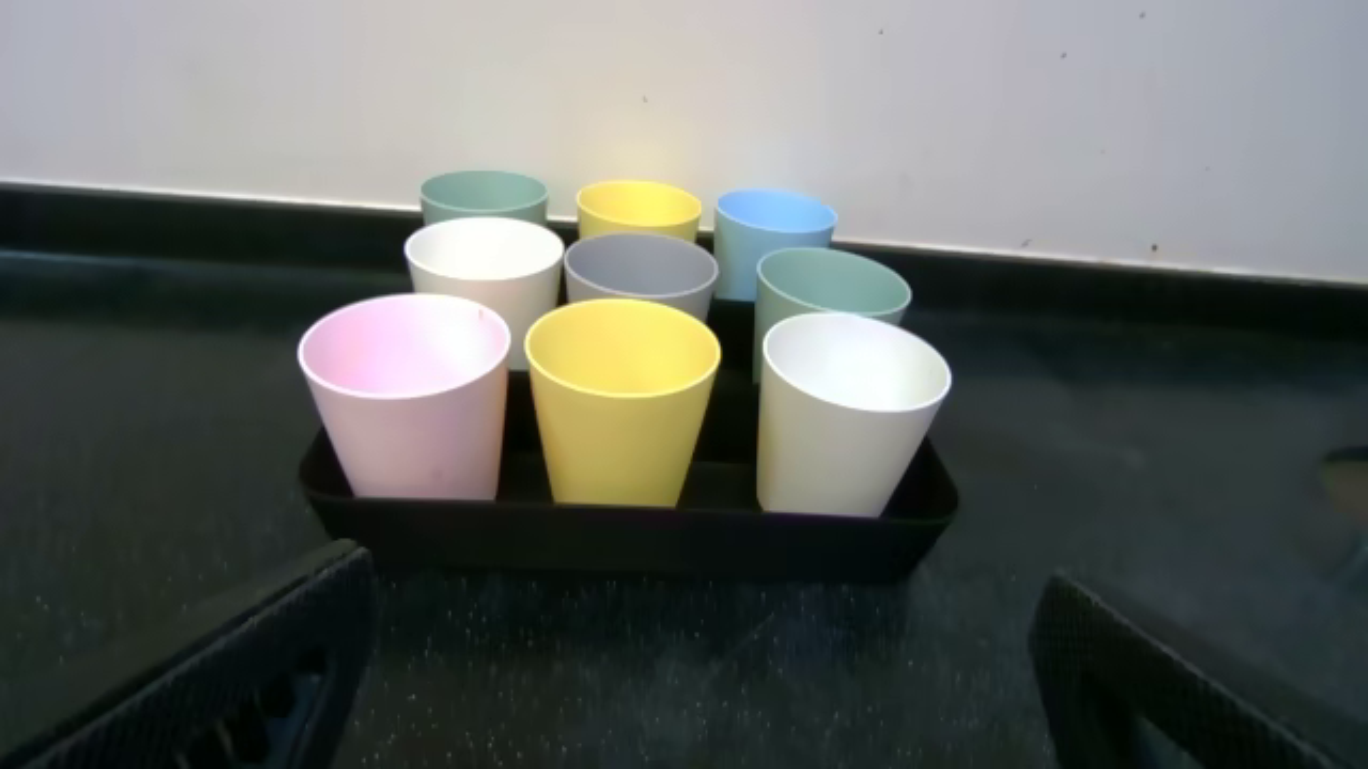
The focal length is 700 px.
1. To crop this photo so the pink cup at x=407, y=353 stays in but the yellow cup at x=625, y=353 is cut off, which side should I trim from, right or left?
A. right
B. left
A
2. The arm nudges the pink cup at x=407, y=353 directly toward the yellow cup at x=625, y=353. In which image direction does the pink cup at x=407, y=353 move, left or right?
A. left
B. right
B
